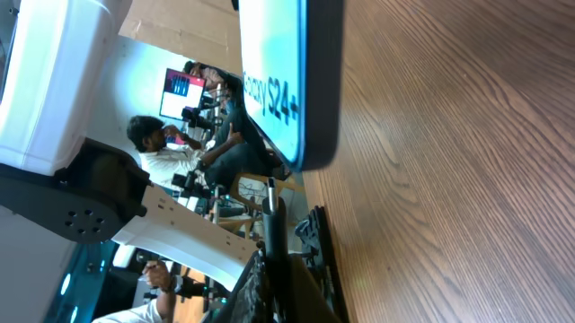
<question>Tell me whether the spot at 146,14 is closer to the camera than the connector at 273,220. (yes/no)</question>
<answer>no</answer>
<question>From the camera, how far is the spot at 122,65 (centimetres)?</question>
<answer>323.2</answer>
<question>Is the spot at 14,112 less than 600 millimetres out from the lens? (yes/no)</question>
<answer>yes</answer>
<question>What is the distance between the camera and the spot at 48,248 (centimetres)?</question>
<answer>339.7</answer>
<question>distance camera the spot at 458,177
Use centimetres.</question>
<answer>32.7</answer>
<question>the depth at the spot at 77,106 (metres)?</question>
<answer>0.271</answer>
